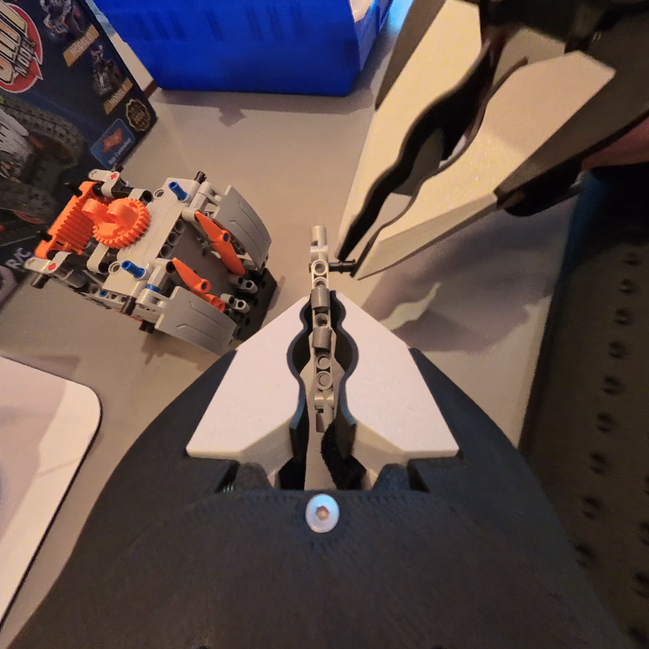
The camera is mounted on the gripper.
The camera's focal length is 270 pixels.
What depth would a depth sensor at the camera report for the grey table @ column 309, row 147? (Unit: inches)

11.2 in

Which is closer to the camera if you compare point column 216, row 244 and the grey perforated beam @ column 319, row 273?

the grey perforated beam @ column 319, row 273

Depth reading at point column 523, row 278? (Unit: inches)

7.9 in

